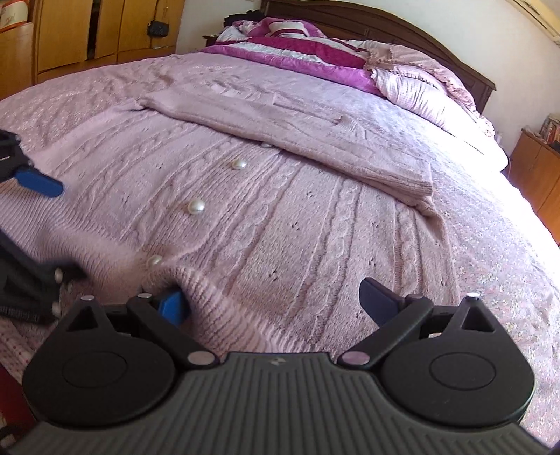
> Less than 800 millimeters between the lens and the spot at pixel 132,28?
no
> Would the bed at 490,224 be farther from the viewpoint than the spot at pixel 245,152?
yes
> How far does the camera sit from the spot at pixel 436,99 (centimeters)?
About 108.3 centimeters.
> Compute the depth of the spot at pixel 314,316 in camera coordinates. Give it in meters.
Around 0.167 meters.
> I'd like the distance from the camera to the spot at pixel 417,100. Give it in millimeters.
About 1100 millimeters.
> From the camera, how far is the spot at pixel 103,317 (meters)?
I'd say 0.066 meters.
